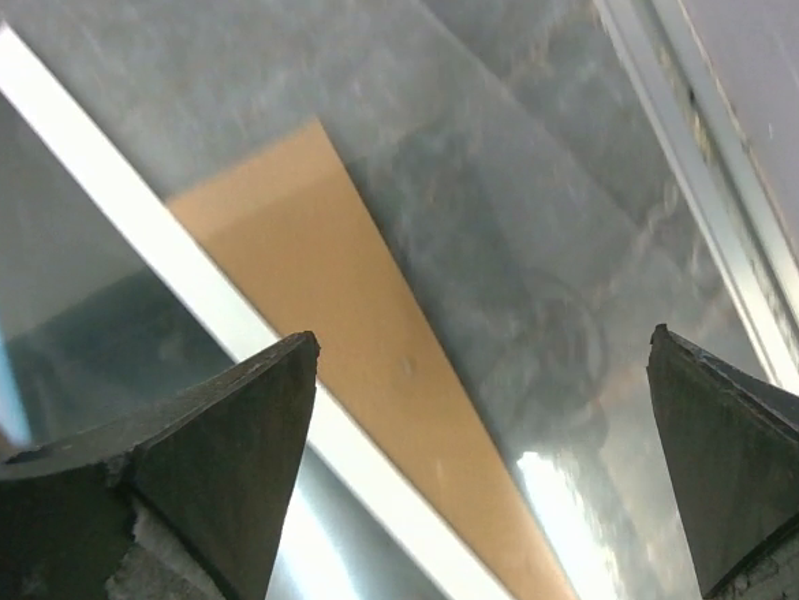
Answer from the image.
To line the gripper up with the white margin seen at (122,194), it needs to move 4.9 inches to the left.
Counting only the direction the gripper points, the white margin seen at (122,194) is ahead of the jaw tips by 2.6 inches.
